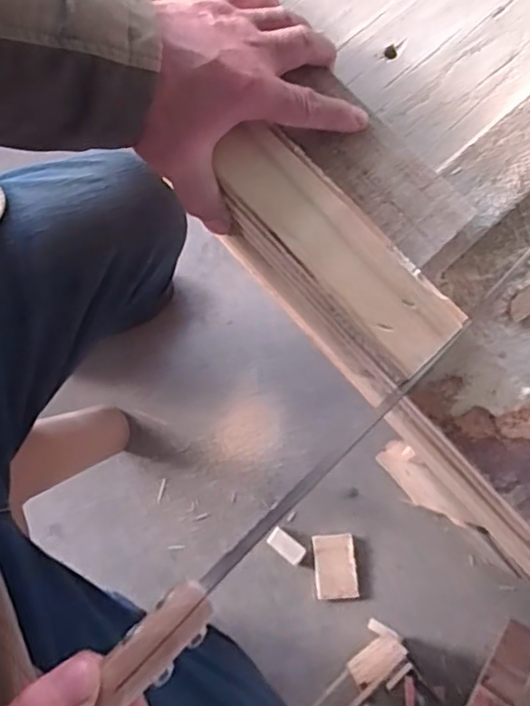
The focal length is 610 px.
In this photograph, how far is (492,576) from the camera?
1014mm

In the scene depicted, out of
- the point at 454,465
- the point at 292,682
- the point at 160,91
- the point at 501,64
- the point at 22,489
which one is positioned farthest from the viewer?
the point at 292,682

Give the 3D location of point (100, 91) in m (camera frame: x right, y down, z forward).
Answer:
(-0.088, -0.141, 0.304)

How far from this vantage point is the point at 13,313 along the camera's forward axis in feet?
1.538

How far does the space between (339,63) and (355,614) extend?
80.0 cm

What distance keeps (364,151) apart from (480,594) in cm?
81.3

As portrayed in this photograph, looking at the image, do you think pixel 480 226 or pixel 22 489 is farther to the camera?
pixel 22 489

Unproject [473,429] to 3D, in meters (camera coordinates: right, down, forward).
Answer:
(0.116, 0.039, 0.367)

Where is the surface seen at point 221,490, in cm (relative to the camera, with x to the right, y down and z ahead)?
(-6.8, 19.8, 97.3)

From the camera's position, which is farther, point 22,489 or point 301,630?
point 301,630

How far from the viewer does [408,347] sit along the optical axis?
13.99 inches

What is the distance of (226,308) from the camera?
1003 mm

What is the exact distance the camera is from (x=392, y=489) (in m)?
1.009

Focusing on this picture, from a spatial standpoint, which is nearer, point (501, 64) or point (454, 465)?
point (454, 465)

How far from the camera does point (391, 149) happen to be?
15.43 inches

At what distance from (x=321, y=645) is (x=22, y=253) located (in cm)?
74.3

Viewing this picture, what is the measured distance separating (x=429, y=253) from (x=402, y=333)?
0.062m

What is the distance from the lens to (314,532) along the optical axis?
0.978 meters

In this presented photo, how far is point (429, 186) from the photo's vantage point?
0.390m

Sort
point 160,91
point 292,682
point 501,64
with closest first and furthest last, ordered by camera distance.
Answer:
point 160,91
point 501,64
point 292,682

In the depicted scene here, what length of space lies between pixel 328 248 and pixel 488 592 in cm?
81.3

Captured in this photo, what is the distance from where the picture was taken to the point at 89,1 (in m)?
0.281

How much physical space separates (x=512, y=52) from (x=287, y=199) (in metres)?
0.236
